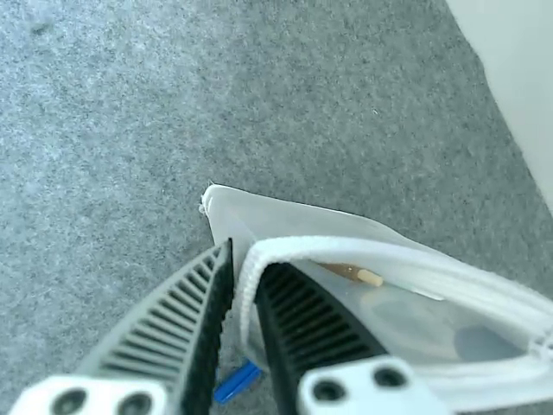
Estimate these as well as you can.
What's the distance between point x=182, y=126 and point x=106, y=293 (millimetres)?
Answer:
128 mm
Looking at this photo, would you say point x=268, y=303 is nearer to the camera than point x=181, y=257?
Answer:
yep
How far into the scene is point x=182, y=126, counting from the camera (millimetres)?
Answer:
286 mm
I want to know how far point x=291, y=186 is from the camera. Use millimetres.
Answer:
308 mm
